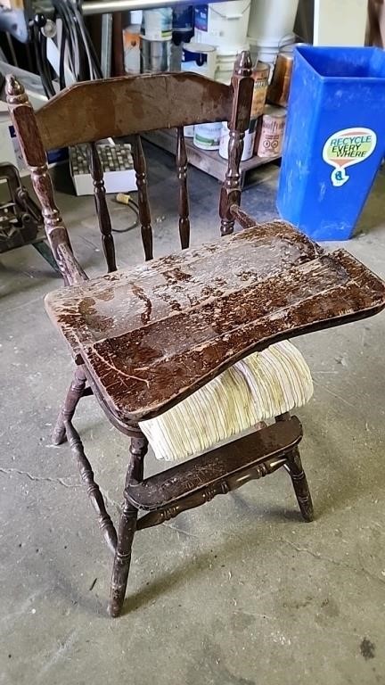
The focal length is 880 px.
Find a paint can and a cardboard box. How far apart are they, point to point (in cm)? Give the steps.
Paint can: at (259, 88), depth ≈ 236.2 cm
Cardboard box: at (110, 165), depth ≈ 246.3 cm
Gap in the image plane ≈ 45.3 cm
Depth gap = 246.3 − 236.2 = 10.1 cm
Straight-line distance = √(gap in the image plane² + depth gap²) = √(45.3² + 10.1²) = 46.4 cm
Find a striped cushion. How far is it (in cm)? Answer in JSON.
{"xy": [233, 402], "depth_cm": 153.8}
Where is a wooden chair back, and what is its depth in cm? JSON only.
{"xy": [131, 119], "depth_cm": 156.9}
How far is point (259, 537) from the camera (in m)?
1.729
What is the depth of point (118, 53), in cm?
254.0
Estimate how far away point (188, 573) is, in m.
1.683
